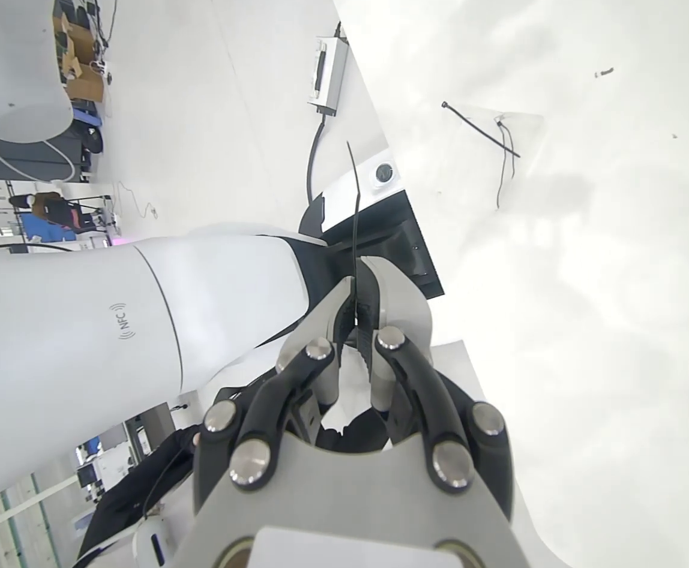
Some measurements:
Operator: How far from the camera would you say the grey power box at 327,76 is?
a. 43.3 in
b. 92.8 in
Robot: a. 43.3 in
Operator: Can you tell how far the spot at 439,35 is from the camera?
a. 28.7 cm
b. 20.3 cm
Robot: a. 28.7 cm
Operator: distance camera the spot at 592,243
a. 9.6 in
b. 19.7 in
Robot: a. 9.6 in
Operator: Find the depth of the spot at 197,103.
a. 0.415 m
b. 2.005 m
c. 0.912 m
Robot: b. 2.005 m
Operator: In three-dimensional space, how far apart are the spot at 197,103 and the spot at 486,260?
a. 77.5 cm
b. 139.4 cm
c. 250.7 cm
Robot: c. 250.7 cm
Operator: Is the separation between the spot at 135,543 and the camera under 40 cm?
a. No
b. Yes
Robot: a. No
